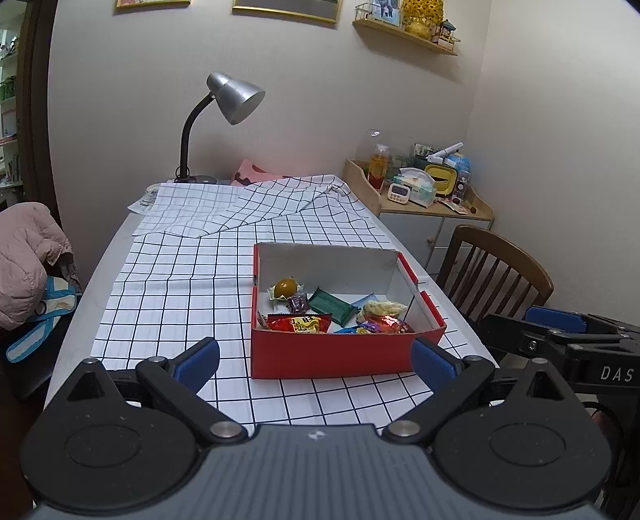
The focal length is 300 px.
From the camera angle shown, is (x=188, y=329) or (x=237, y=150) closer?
(x=188, y=329)

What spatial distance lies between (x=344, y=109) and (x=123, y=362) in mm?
1114

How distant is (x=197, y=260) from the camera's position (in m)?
0.63

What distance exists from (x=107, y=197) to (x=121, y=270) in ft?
2.23

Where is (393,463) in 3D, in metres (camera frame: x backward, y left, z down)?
(-0.049, -0.015, 0.040)

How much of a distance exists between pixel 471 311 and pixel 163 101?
1429mm

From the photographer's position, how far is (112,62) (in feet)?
2.37

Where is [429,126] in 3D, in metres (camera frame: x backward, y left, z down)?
(-1.215, -0.493, -0.604)

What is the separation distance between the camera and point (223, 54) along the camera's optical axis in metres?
0.85

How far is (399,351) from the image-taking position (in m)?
0.41

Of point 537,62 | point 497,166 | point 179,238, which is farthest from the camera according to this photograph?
point 497,166

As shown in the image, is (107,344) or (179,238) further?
(179,238)

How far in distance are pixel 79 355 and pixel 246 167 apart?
2.928 feet

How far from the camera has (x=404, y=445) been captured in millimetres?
54

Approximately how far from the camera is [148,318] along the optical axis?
1.510ft

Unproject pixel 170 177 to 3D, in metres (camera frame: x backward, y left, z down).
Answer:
(-1.043, 0.577, -0.324)

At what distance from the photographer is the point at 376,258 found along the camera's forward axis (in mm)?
578

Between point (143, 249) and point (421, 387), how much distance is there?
646 millimetres

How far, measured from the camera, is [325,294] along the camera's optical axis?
57.9cm

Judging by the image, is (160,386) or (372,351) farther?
(372,351)

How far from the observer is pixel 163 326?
1.495 ft

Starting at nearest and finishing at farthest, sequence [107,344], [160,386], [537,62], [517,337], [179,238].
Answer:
1. [160,386]
2. [517,337]
3. [107,344]
4. [179,238]
5. [537,62]

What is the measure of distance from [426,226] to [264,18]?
981 mm
